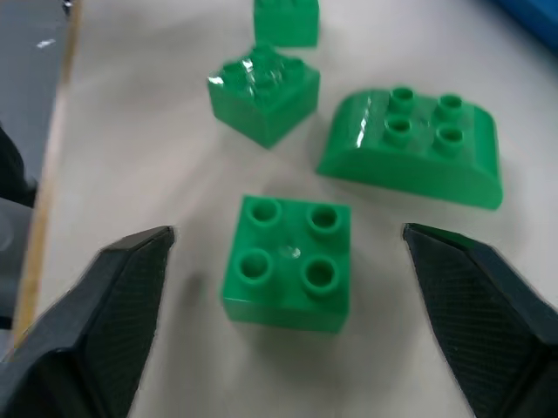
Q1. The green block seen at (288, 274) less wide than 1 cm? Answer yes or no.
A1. no

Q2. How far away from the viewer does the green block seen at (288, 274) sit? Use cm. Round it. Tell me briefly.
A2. Its depth is about 9 cm.

